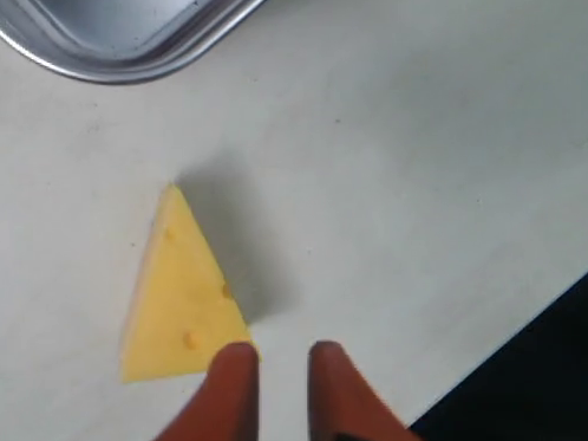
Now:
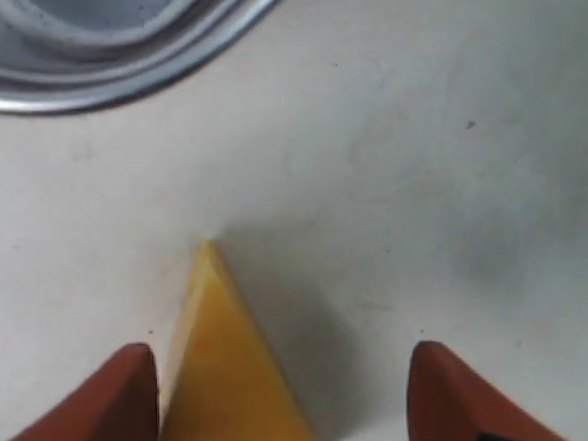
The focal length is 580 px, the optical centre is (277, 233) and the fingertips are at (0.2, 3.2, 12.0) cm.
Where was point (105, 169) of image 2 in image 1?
[108, 139]
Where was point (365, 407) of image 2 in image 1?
[272, 300]
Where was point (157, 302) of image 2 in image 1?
[136, 224]
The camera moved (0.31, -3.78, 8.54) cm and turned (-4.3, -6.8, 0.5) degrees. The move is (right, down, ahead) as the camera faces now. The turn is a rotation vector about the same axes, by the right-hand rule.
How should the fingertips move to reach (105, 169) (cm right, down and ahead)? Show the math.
Same point in image 1: (108, 139)
Lens distortion: small
With the camera's turn undone = (108, 139) rotated by (4.3, 6.8, -0.5) degrees = (178, 98)
Disparity in x = 178 - 105 = 73 px
Pixels from centre = 178 - 277 = -99 px
Depth = (focal length * move right - pixels from centre * move ahead) / disparity = (580 * 0.31 - (-99) * 8.54) / 73 = (179.8 - (-845.46)) / 73 = 1025.26 / 73 = 14.0 cm
Right of the camera = (x - centre x) * depth / focal length = (105 - 277) * 14.0 / 580 = -4.2 cm
Down from the camera = (y - centre y) * depth / focal length = (169 - 233) * 14.0 / 580 = -1.5 cm
From the fingertips = (right, down, depth) - fingertips = (-4.2, -1.5, 14.0) - (0.2, 3.2, 12.0) = (-4.4, -4.7, 2.0) cm
Would the fingertips close on that exact spot? no
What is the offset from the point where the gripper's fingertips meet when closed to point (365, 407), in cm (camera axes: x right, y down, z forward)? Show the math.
Same point in image 1: (272, 300)
Lens distortion: small
With the camera's turn undone = (272, 300) rotated by (4.3, 6.8, -0.5) degrees = (341, 256)
Disparity in y = 256 - 407 = -151 px
Pixels from centre = 256 - 233 = 23 px
Depth = (focal length * move down - pixels from centre * move ahead) / disparity = (580 * (-3.78) - 23 * 8.54) / (-151) = (-2192.4 - 196.42) / (-151) = -2388.82 / (-151) = 15.8 cm
Right of the camera = (x - centre x) * depth / focal length = (365 - 277) * 15.8 / 580 = 2.4 cm
Down from the camera = (y - centre y) * depth / focal length = (407 - 233) * 15.8 / 580 = 4.7 cm
From the fingertips = (right, down, depth) - fingertips = (2.4, 4.7, 15.8) - (0.2, 3.2, 12.0) = (2.2, 1.5, 3.8) cm
Would the fingertips close on that exact spot? no
